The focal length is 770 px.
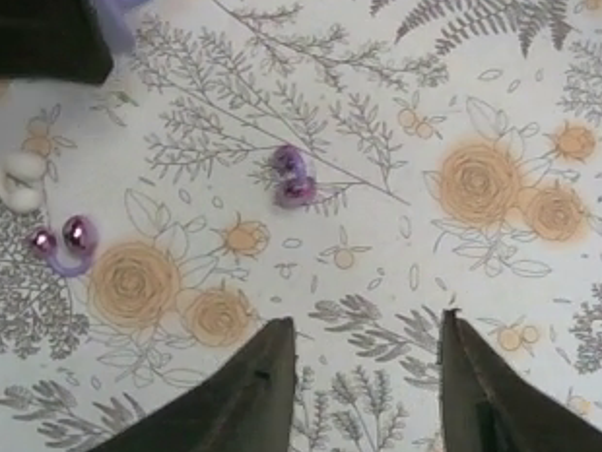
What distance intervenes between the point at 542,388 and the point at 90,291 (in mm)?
218

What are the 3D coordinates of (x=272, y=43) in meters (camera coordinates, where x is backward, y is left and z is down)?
(-0.380, 0.013, -0.090)

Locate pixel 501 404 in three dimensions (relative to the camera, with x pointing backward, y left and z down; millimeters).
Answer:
(-97, -26, 23)

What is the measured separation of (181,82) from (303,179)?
0.075 metres

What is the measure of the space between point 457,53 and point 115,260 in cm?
19.6

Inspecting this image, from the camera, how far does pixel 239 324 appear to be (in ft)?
1.173

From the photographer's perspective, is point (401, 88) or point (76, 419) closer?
point (76, 419)

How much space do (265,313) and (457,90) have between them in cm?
14.7

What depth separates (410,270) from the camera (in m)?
0.365

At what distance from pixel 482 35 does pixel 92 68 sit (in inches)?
7.69

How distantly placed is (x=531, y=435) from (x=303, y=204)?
0.285 metres

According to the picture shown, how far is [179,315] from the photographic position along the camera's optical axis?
0.357 metres

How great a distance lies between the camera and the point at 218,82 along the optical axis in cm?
37.5

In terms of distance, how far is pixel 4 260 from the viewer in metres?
0.357

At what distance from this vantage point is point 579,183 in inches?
14.82

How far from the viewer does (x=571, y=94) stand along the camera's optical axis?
38.4 centimetres

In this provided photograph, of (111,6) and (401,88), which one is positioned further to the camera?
(401,88)

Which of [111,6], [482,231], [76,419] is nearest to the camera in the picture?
[111,6]

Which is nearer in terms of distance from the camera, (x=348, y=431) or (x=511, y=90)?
(x=348, y=431)

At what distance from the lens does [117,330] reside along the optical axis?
354 millimetres

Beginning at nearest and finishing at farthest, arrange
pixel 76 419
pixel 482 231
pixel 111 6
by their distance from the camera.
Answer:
pixel 111 6 → pixel 76 419 → pixel 482 231

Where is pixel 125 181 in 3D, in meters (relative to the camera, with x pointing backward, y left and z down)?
(-0.365, 0.081, -0.021)

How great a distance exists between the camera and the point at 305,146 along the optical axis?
37.2 centimetres
